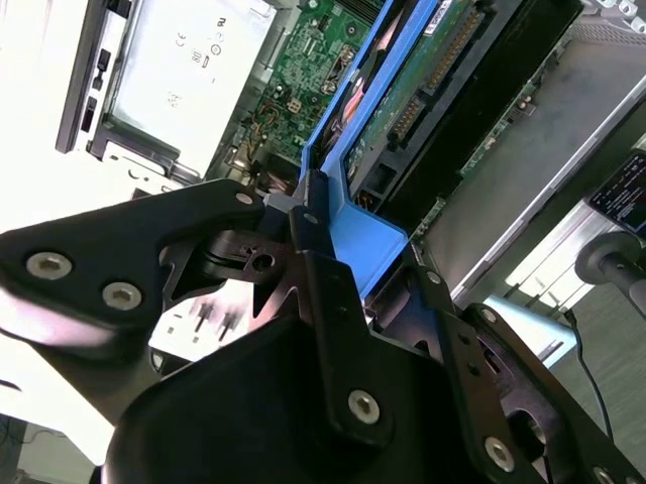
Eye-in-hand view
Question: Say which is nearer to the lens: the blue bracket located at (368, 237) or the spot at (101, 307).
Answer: The spot at (101, 307).

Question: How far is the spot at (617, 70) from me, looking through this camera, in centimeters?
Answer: 30.5 centimeters.

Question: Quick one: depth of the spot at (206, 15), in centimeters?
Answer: 25.2 centimeters.

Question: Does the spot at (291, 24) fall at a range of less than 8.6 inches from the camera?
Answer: No.

